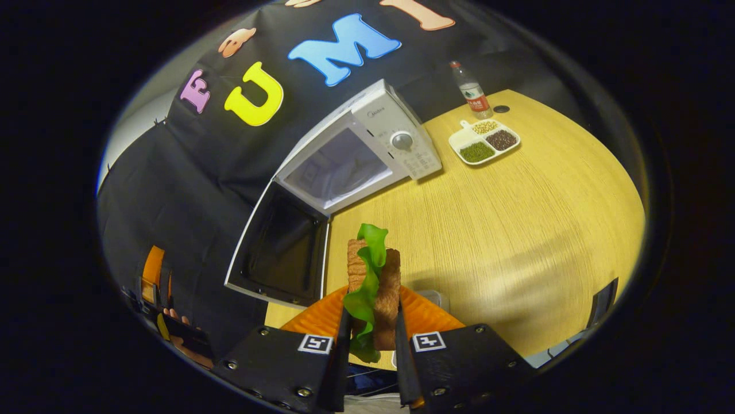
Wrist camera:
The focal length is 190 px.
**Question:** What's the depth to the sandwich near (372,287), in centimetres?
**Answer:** 10.9 cm.

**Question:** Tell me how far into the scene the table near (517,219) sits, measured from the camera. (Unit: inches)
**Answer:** 9.0 in.

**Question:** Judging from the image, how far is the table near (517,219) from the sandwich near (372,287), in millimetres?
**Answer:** 269 mm.

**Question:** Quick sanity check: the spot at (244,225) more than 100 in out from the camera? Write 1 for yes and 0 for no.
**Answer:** 0

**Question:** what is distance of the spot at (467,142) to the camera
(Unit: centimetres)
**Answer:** 38.4 cm.

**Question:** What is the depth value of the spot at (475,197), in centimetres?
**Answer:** 30.8 cm.

